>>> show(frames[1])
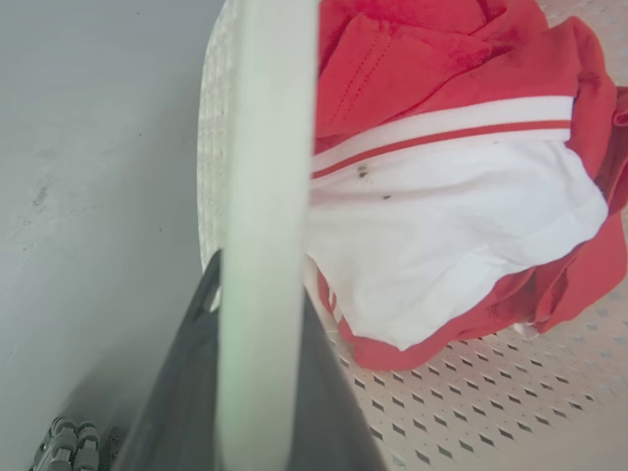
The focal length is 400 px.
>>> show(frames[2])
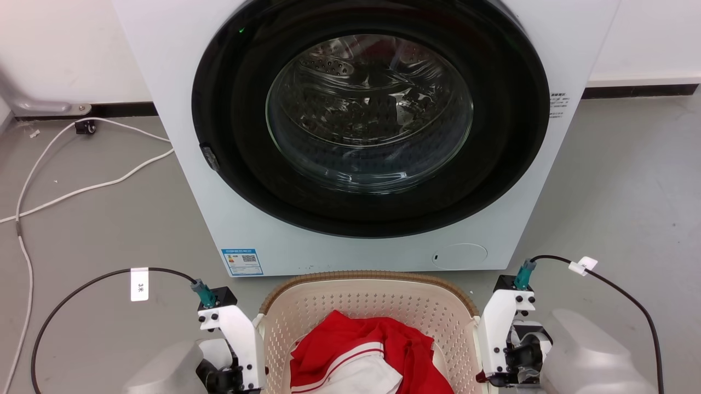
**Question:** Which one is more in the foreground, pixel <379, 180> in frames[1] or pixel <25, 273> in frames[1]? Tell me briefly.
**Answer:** pixel <379, 180> in frames[1]

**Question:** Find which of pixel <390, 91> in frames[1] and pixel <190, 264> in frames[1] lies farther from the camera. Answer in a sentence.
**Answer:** The more distant is pixel <190, 264> in frames[1].

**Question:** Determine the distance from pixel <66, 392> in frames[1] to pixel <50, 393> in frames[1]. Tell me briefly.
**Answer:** ~1.6 cm

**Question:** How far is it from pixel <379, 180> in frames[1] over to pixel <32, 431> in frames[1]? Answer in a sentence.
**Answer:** My estimate is 44.9 cm.

